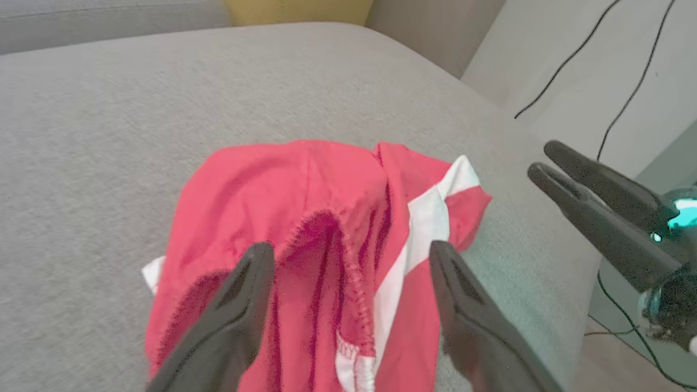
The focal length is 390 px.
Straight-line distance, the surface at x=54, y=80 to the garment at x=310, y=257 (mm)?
250
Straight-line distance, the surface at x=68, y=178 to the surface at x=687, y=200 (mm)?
342
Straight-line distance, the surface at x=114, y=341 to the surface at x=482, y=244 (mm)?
272
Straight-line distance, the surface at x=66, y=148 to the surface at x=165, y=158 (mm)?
56
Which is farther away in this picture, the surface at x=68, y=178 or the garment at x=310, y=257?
surface at x=68, y=178
